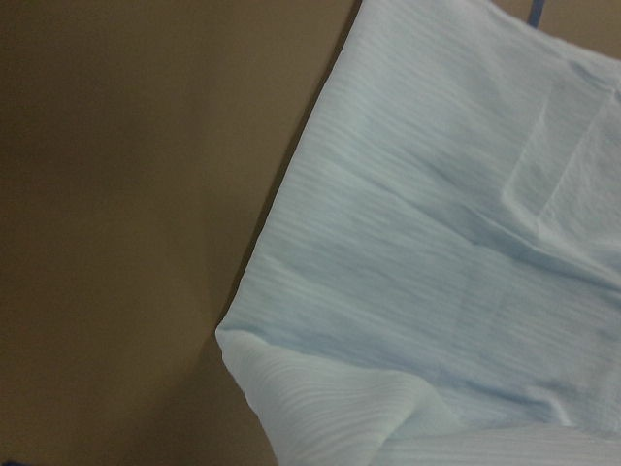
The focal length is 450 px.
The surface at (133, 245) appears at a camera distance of 30.5 cm.
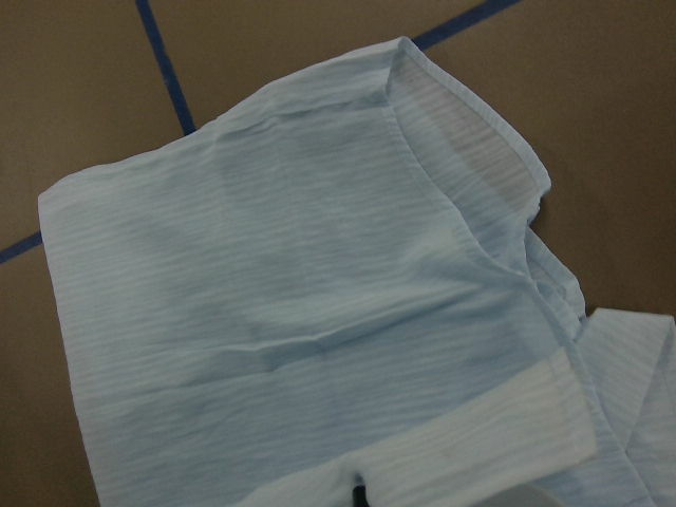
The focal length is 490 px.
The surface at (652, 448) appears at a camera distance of 25.8 cm.
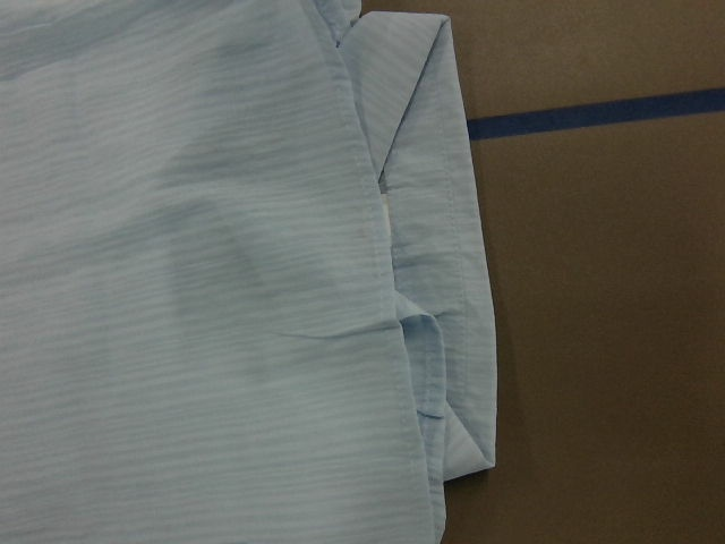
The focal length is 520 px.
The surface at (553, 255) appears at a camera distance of 22.8 cm.
